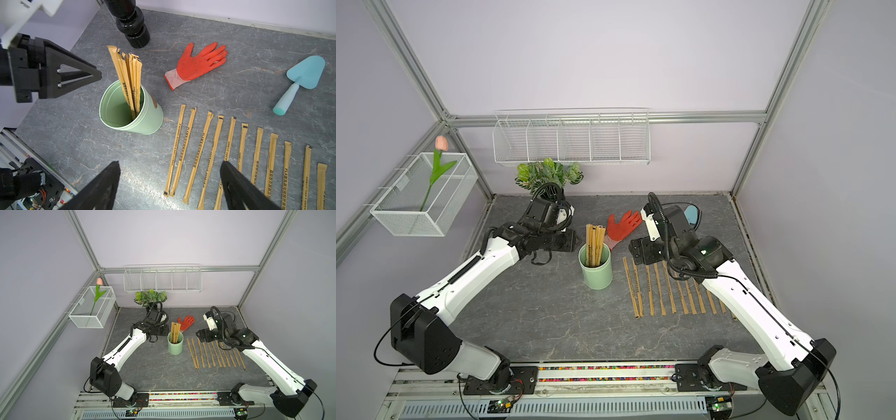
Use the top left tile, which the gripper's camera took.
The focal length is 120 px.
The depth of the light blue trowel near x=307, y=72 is 33 cm.
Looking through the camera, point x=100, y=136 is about 40 cm away.
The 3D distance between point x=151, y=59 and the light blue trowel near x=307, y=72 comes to 48 cm.
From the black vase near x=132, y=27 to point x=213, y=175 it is 49 cm.
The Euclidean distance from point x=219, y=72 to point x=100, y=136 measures 45 cm.
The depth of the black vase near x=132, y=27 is 40 cm.
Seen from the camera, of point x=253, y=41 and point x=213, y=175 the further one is point x=253, y=41.
